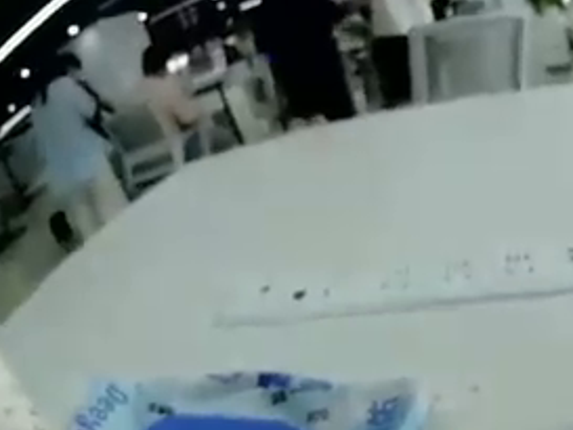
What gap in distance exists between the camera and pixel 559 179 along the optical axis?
13.76 inches

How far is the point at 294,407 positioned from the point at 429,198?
0.257 metres

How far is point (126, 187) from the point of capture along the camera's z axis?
2909 millimetres

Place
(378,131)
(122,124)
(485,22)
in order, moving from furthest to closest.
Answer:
1. (122,124)
2. (485,22)
3. (378,131)

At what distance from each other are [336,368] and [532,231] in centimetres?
17.6

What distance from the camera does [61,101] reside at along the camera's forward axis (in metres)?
2.431

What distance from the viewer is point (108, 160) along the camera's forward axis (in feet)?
8.939

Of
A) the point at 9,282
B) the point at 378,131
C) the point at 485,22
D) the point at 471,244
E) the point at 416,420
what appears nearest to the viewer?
the point at 416,420

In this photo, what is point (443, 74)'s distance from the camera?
1.291 metres

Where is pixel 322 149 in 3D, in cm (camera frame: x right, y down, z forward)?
(5.3, -10.2, 69.1)

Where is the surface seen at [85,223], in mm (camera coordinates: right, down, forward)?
(-1382, -2, 2842)

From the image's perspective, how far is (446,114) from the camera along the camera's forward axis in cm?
68.2

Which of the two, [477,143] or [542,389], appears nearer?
[542,389]

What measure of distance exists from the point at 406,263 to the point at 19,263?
488.8 centimetres

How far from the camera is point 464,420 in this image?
0.170 meters

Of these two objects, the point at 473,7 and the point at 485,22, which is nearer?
the point at 485,22

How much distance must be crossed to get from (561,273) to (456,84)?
1243mm

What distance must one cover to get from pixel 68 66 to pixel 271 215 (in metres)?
2.634

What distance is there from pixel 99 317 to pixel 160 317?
0.103 meters

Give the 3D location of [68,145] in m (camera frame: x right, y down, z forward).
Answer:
(-1.367, -0.488, 2.542)

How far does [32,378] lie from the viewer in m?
0.366

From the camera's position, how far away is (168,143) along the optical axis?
9.019ft

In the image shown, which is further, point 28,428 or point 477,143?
point 477,143
